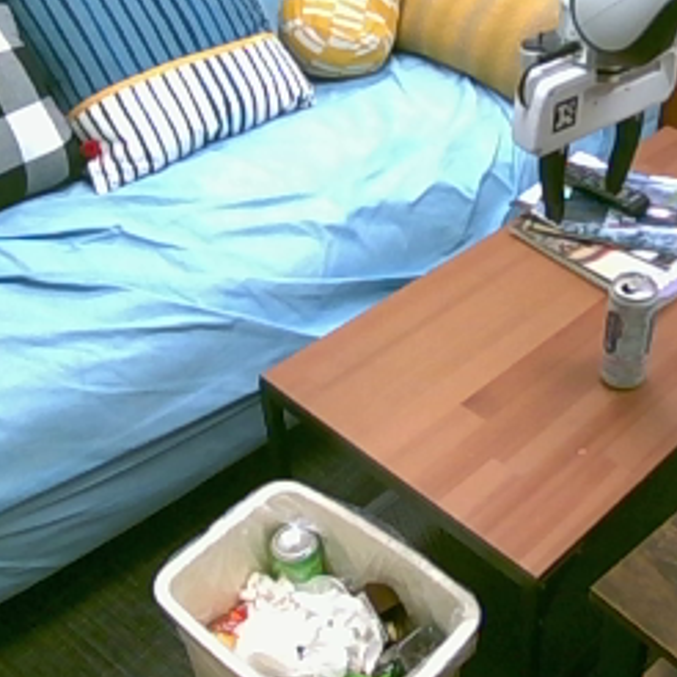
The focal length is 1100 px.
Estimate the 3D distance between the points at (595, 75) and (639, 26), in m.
0.179
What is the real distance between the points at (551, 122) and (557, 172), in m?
0.068
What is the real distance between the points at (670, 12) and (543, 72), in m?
0.187
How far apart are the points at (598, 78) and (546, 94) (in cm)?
6.4
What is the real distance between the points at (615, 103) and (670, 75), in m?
0.079
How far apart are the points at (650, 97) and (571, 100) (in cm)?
11.7
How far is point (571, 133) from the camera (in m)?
1.026
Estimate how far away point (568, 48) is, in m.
0.992
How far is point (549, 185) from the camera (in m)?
1.077
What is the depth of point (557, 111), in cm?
99.8
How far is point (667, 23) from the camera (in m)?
0.823
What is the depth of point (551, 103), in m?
0.986
